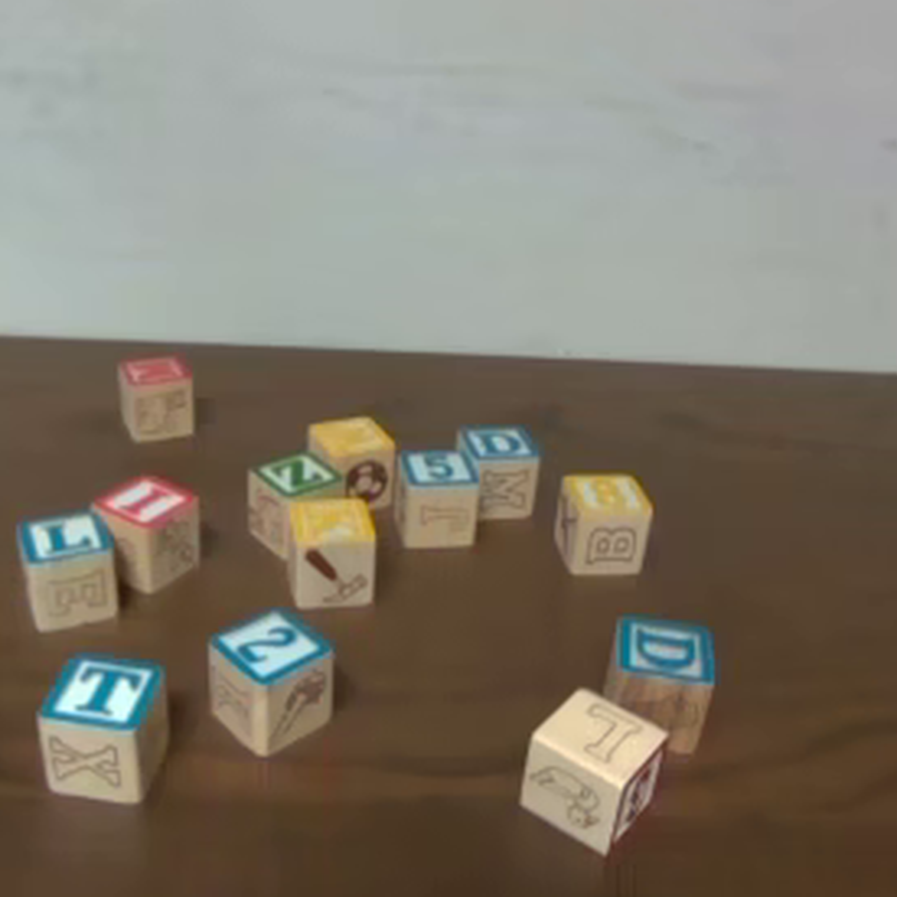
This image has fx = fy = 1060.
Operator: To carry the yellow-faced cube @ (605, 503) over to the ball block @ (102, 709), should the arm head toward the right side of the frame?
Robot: no
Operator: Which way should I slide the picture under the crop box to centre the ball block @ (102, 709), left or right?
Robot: right
